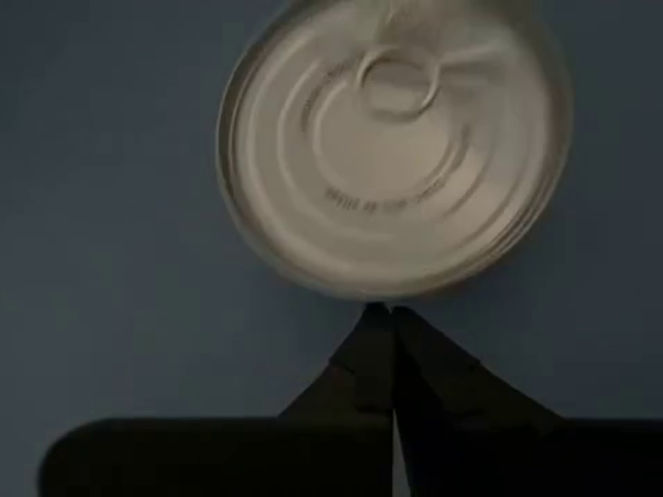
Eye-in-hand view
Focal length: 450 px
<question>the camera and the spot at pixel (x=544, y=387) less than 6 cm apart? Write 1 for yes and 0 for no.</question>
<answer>0</answer>
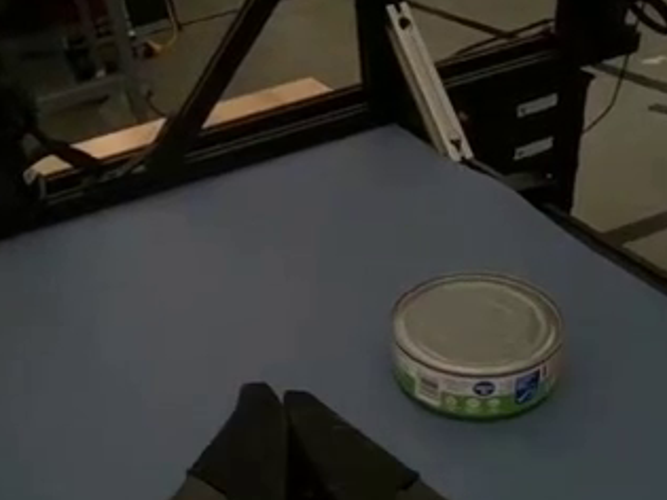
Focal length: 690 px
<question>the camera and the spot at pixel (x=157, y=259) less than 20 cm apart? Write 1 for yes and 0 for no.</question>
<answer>0</answer>
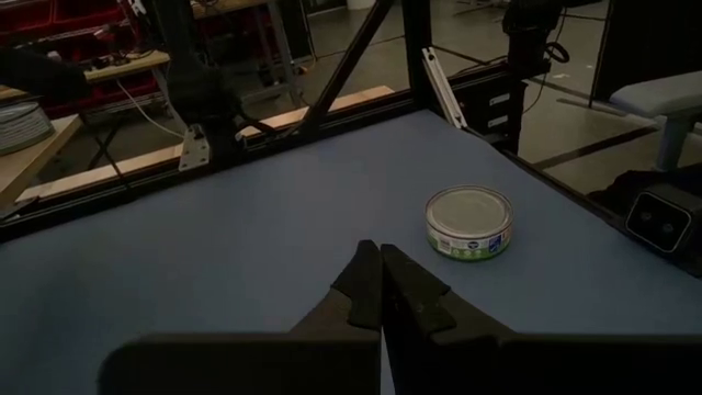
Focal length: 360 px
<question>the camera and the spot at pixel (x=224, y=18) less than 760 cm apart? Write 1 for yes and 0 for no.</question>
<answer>1</answer>
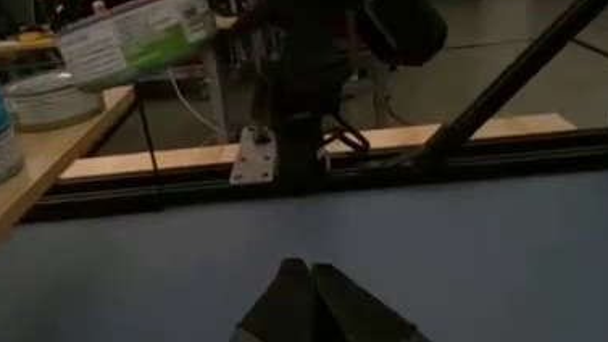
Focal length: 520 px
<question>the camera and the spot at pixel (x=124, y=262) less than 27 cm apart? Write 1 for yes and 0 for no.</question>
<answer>0</answer>
